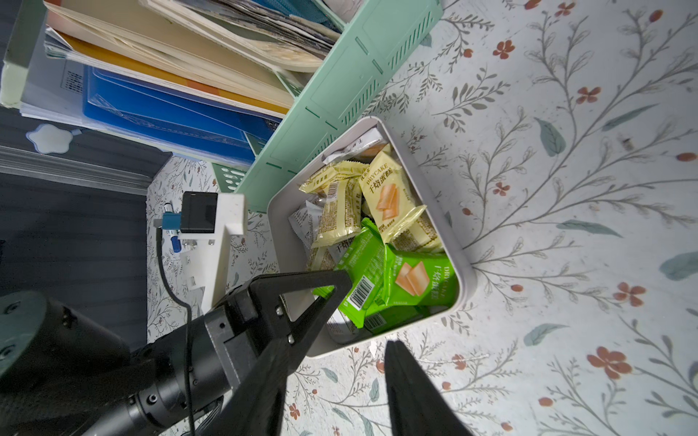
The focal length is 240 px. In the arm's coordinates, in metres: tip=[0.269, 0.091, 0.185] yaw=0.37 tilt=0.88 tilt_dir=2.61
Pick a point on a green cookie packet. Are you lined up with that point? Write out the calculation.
Green cookie packet: pixel (420, 280)
Spot straight below the gripper: (445, 302)
Error right in the picture ≈ -0.013 m
Error up in the picture ≈ 0.019 m
Picture right, in the arm's axes = (cos(yaw), sin(yaw)) = (cos(0.37), sin(0.37)) = (0.932, 0.362)
Picture up, in the arm's axes = (-sin(yaw), cos(yaw)) = (-0.362, 0.932)
Move = error right × picture right + error up × picture up = -0.013 × (0.932, 0.362) + 0.019 × (-0.362, 0.932) = (-0.019, 0.013) m
New position = tip + move = (0.269, 0.091) + (-0.019, 0.013) = (0.250, 0.104) m
Distance to move = √((-0.019)² + 0.013²) = 0.023 m
Lined up (within 0.02 m)? 0.023 ≥ 0.02, so no
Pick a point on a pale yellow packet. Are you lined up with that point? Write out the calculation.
Pale yellow packet: pixel (343, 170)
Spot straight below the gripper: (445, 302)
Error right in the picture ≈ -0.084 m
Error up in the picture ≈ 0.123 m
Picture right, in the arm's axes = (cos(yaw), sin(yaw)) = (cos(0.37), sin(0.37)) = (0.932, 0.362)
Picture up, in the arm's axes = (-sin(yaw), cos(yaw)) = (-0.362, 0.932)
Move = error right × picture right + error up × picture up = -0.084 × (0.932, 0.362) + 0.123 × (-0.362, 0.932) = (-0.123, 0.084) m
New position = tip + move = (0.269, 0.091) + (-0.123, 0.084) = (0.146, 0.175) m
Distance to move = √((-0.123)² + 0.084²) = 0.149 m
Lined up (within 0.02 m)? 0.149 ≥ 0.02, so no
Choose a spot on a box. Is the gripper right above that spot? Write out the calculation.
Box: pixel (289, 197)
Spot straight below the gripper: (445, 302)
Error right in the picture ≈ -0.183 m
Error up in the picture ≈ 0.112 m
Picture right, in the arm's axes = (cos(yaw), sin(yaw)) = (cos(0.37), sin(0.37)) = (0.932, 0.362)
Picture up, in the arm's axes = (-sin(yaw), cos(yaw)) = (-0.362, 0.932)
Move = error right × picture right + error up × picture up = -0.183 × (0.932, 0.362) + 0.112 × (-0.362, 0.932) = (-0.211, 0.038) m
New position = tip + move = (0.269, 0.091) + (-0.211, 0.038) = (0.058, 0.129) m
Distance to move = √((-0.211)² + 0.038²) = 0.214 m
Lined up (within 0.02 m)? 0.214 ≥ 0.02, so no
